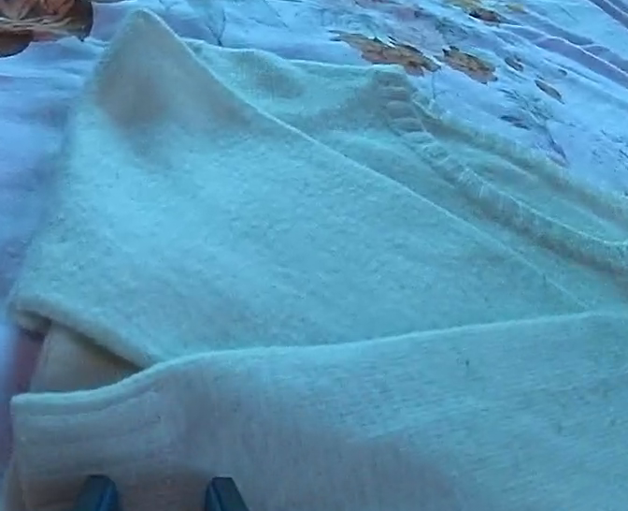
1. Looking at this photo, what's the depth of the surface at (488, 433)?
18.3 cm from the camera.
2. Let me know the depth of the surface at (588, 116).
It's 43.1 cm away.
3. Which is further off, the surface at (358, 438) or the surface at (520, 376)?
The surface at (520, 376) is the farther one.
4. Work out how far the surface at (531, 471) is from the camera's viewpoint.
Depth: 18.0 cm.
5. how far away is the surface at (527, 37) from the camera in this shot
It's 50.9 cm away.
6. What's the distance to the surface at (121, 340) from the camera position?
Depth: 16.7 cm.
